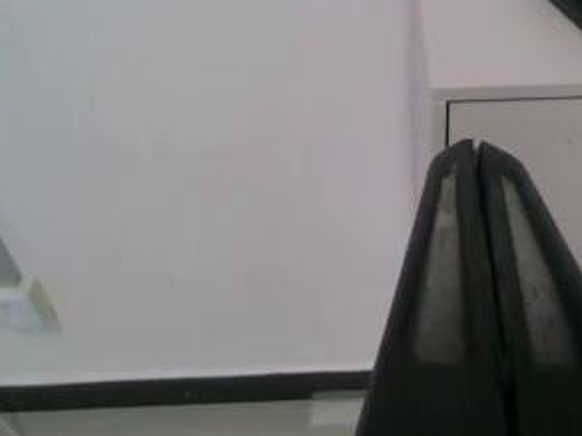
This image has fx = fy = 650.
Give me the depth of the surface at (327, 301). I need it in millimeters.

820

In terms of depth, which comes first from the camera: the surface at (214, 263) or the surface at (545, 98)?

surface at (545, 98)

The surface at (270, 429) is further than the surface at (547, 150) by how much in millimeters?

575

